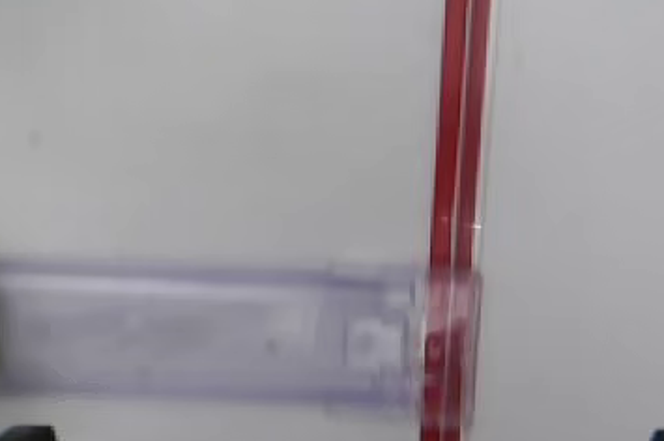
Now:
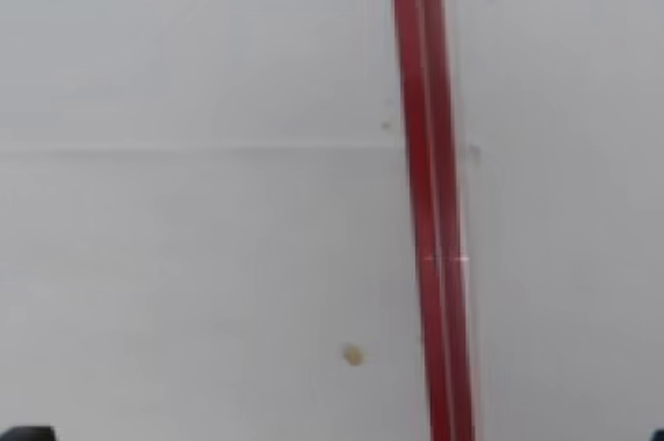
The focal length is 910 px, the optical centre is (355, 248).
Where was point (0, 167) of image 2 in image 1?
out of view
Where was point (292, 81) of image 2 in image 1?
out of view
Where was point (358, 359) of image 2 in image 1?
out of view
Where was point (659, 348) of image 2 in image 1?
out of view
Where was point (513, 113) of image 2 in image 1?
out of view
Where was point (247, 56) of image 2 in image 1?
out of view
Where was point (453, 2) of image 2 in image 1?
out of view
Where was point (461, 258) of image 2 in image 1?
out of view
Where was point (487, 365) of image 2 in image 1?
out of view
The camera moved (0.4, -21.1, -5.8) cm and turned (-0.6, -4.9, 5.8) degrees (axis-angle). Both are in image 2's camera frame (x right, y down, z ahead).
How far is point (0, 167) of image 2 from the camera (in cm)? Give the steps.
In image 1: out of view, so can't triangulate
Estimated depth ≈ 20.8 cm
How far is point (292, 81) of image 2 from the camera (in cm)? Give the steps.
In image 1: out of view, so can't triangulate
Estimated depth ≈ 19.8 cm
